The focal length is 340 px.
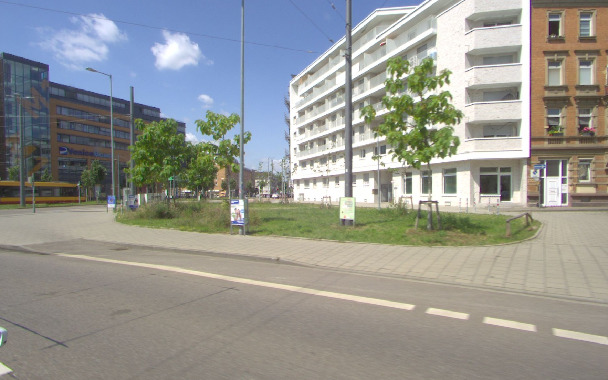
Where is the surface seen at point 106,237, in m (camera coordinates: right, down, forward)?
(-7.13, 1.67, 12.24)

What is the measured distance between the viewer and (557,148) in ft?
86.5

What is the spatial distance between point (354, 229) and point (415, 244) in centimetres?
397

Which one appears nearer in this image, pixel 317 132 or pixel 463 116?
pixel 463 116

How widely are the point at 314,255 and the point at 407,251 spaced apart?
243 centimetres

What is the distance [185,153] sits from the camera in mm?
20708

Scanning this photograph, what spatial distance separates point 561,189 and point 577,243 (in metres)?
21.3

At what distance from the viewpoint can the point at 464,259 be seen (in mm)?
7778

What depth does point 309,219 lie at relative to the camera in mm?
17525

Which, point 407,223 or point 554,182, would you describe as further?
point 554,182

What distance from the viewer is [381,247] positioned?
9.44m

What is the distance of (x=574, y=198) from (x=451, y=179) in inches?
359

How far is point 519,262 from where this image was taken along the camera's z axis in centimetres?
729

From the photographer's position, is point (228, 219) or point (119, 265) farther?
point (228, 219)

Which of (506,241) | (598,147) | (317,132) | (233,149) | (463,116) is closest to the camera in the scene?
(506,241)

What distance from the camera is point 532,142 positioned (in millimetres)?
26592

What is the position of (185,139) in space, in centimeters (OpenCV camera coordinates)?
(-786, -319, 2250)

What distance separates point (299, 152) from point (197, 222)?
45.3 meters

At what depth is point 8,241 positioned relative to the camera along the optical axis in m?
11.6

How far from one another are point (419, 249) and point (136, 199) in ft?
73.8

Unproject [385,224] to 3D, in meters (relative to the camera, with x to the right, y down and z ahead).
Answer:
(3.47, 1.44, 14.37)

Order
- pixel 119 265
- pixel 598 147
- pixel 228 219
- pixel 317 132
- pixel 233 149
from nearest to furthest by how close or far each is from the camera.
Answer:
pixel 119 265
pixel 228 219
pixel 233 149
pixel 598 147
pixel 317 132

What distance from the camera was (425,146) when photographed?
38.8 feet
